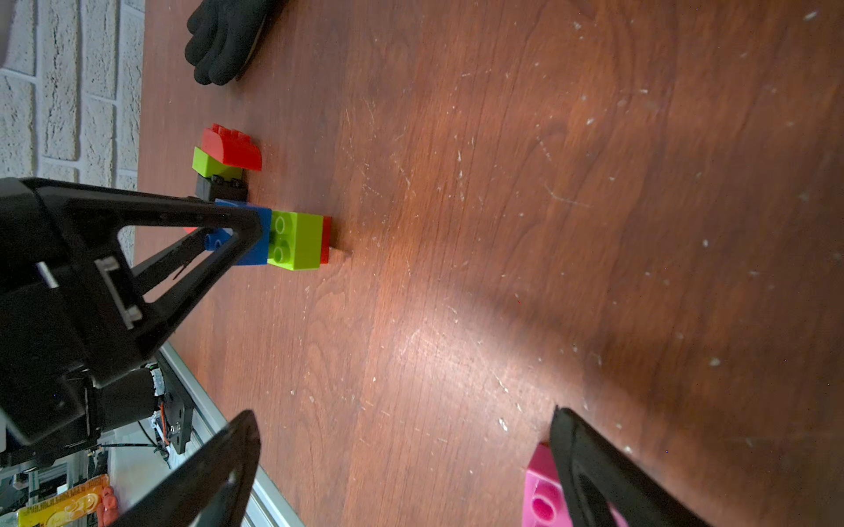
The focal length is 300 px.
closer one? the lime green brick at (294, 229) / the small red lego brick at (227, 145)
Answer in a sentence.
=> The lime green brick sits closer.
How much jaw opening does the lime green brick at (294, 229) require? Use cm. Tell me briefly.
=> Maybe 3.0 centimetres.
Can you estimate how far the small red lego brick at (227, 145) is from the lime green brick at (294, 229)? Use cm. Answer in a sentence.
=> That's roughly 12.6 centimetres.
